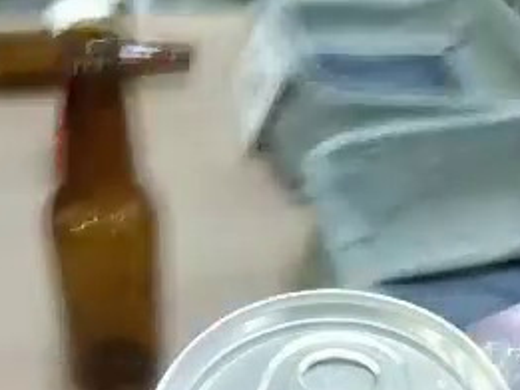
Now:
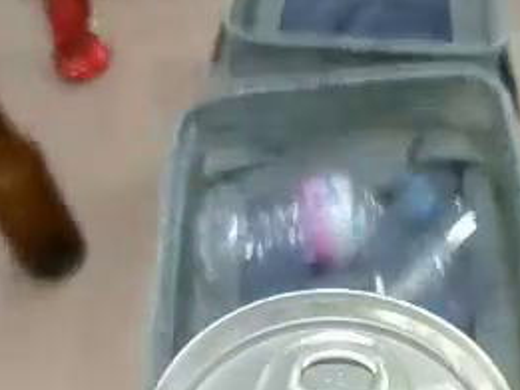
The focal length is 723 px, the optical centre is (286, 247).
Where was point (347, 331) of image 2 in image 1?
moved
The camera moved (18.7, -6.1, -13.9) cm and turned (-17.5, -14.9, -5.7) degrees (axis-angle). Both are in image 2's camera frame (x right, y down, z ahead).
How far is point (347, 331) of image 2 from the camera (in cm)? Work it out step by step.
Same point in image 1: it moved, so can't triangulate
Depth by eye ≈ 11.9 cm
